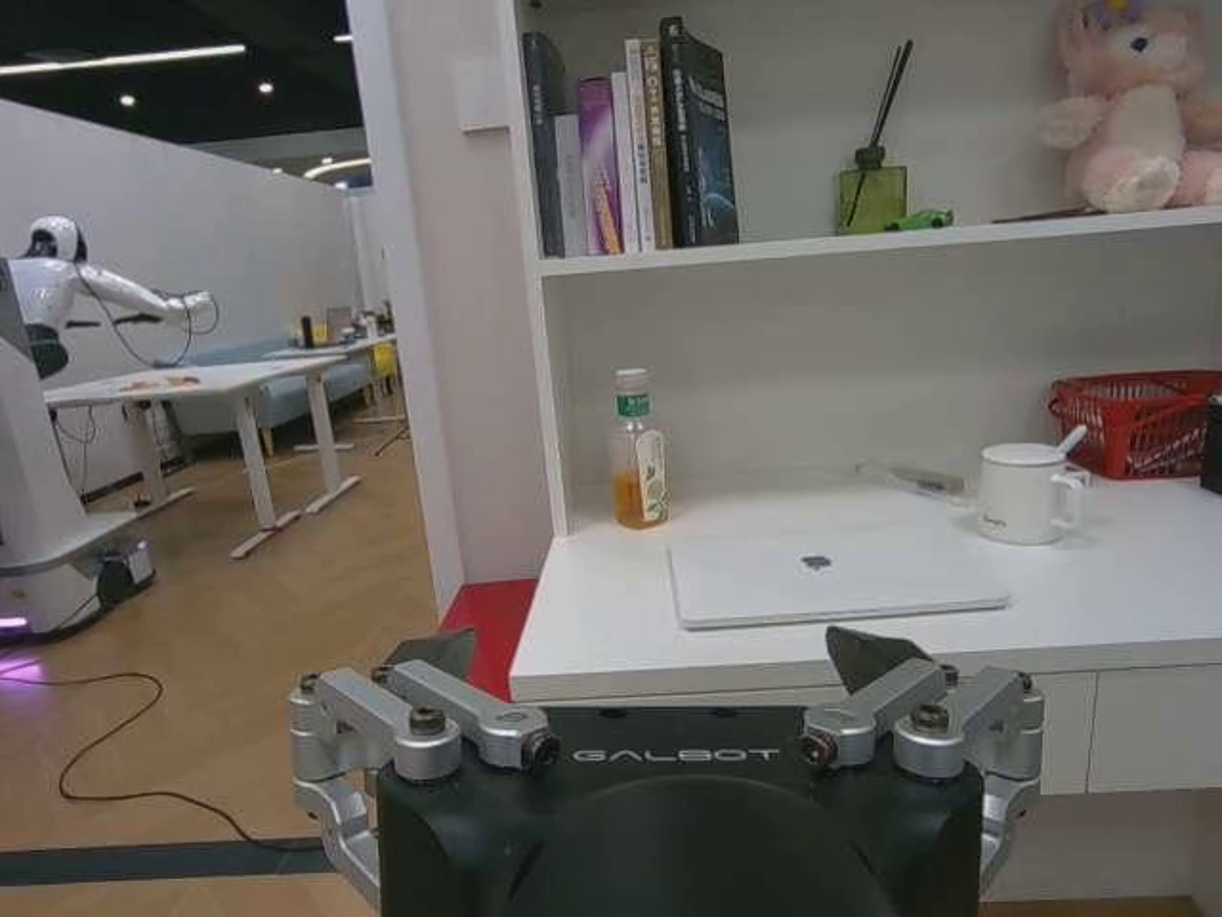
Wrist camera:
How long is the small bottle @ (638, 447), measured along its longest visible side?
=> 20.1 centimetres.
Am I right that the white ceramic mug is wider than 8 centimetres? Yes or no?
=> Yes.
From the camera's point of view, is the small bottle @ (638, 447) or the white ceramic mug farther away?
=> The small bottle.
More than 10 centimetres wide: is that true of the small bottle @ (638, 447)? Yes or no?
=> No.
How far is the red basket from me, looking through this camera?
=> 93.7 centimetres.
